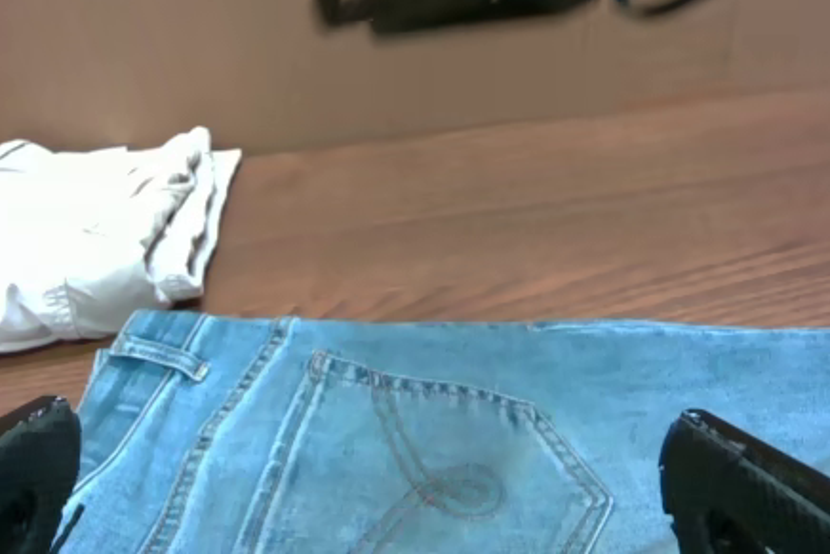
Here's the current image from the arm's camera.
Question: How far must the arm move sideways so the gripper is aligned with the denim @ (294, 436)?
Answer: 42 mm left

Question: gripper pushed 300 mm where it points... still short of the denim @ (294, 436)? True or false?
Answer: false

